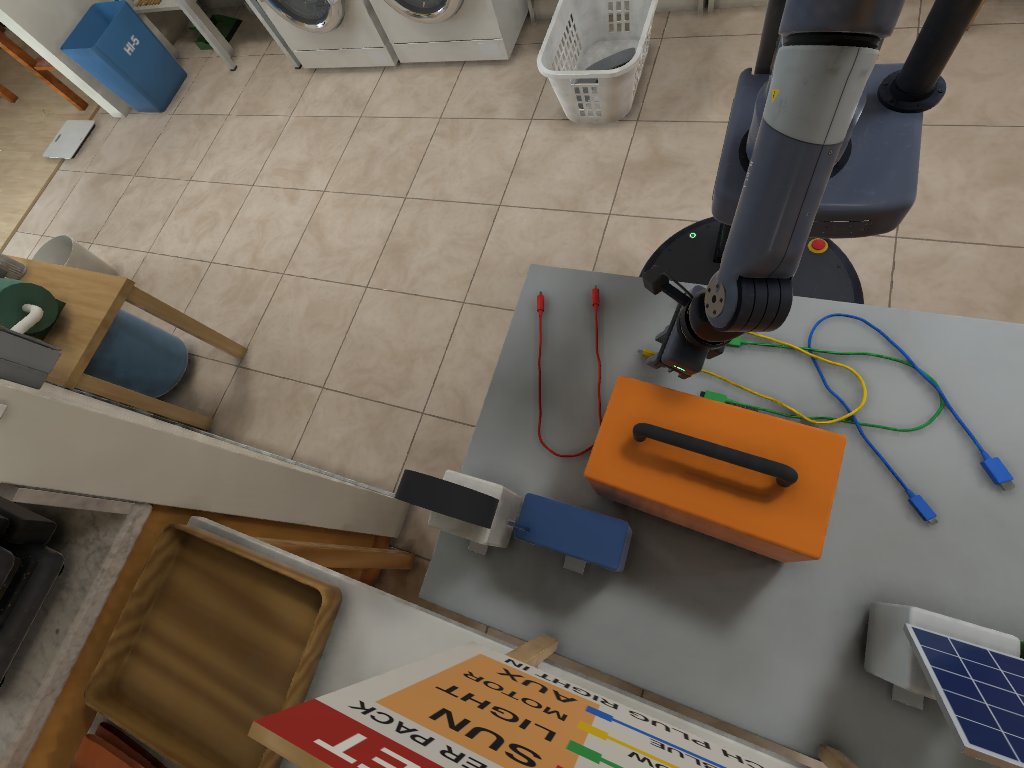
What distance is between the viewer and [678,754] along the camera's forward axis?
0.361 meters

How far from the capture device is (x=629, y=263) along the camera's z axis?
1766 mm

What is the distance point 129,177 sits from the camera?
2810 mm

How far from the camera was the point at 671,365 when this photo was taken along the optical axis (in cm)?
63.7

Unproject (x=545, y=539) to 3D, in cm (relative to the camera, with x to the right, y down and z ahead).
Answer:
(4.2, 19.4, 61.3)

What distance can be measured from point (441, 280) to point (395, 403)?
527 millimetres

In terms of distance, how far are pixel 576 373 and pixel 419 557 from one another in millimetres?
1055

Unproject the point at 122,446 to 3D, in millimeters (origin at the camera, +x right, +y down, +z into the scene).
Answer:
(-610, 98, 772)

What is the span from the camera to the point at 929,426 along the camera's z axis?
65.2 cm

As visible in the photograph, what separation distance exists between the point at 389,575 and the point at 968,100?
2481mm

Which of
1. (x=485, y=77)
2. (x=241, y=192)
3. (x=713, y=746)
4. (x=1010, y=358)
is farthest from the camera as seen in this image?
(x=241, y=192)

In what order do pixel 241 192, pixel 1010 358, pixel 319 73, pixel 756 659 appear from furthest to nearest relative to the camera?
pixel 319 73 → pixel 241 192 → pixel 1010 358 → pixel 756 659

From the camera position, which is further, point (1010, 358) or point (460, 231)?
point (460, 231)

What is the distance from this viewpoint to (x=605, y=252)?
180.9 cm

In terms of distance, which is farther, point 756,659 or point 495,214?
point 495,214

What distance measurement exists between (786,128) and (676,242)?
1083mm

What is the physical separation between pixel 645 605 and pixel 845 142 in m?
0.733

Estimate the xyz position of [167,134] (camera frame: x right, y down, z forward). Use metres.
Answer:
(-2.002, -1.450, 2.862)

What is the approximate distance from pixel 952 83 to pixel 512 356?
197.6 centimetres

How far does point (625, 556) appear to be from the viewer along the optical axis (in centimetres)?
66.0

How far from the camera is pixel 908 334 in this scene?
69.8cm

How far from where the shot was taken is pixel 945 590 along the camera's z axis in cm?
58.8

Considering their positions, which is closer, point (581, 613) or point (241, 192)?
point (581, 613)
